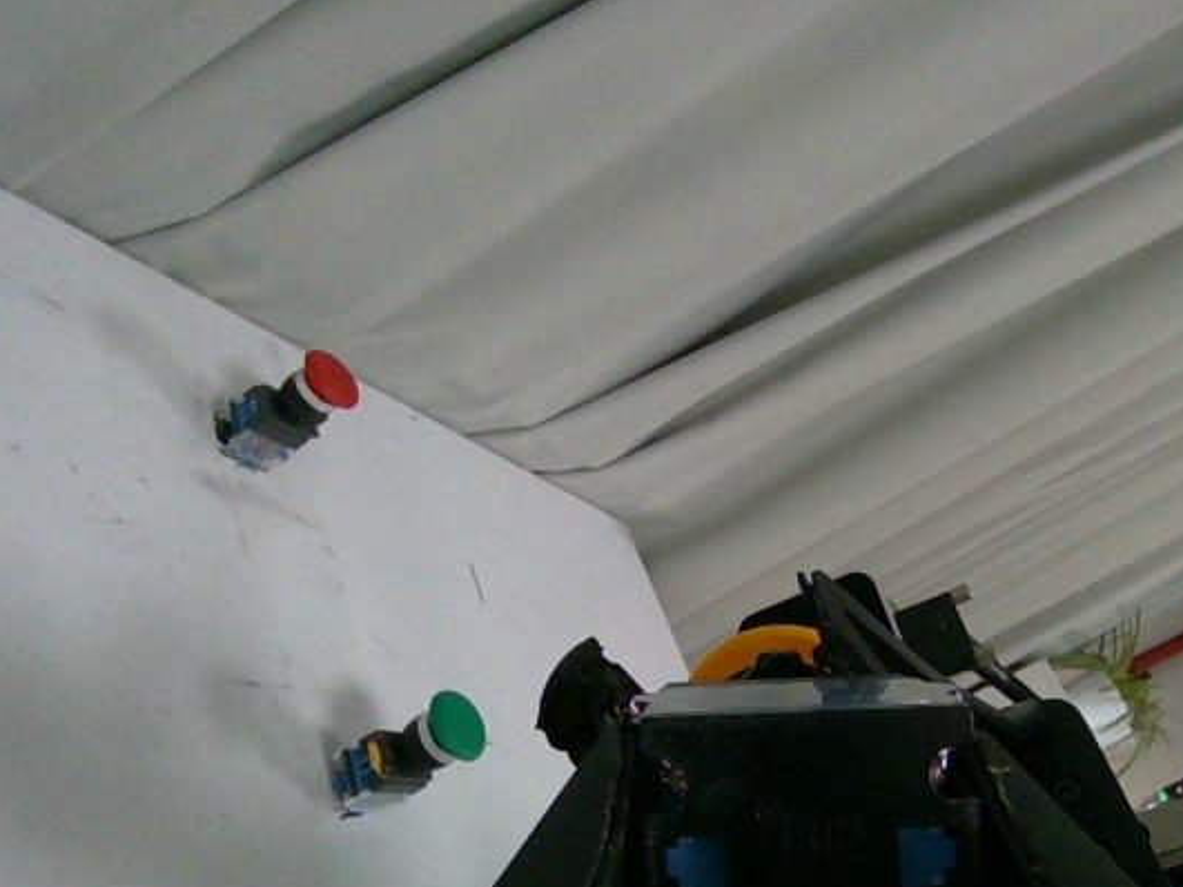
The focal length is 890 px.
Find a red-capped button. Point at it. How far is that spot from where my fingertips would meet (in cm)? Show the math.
Where the fingertips would meet: pixel (786, 727), depth ≈ 10.2 cm
Red-capped button: pixel (284, 411), depth ≈ 49.7 cm
Ahead = object depth - fingertip depth = 49.7 - 10.2 = 39.5 cm
Right of the fingertips ≈ -24.8 cm
Down from the fingertips ≈ -9.4 cm
Straight-line distance = √(ahead² + right² + down²) = √(39.5² + (-24.8)² + (-9.4)²) = 47.6 cm
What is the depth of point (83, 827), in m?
0.33
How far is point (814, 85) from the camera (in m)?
0.57
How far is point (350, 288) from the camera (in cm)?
57.7
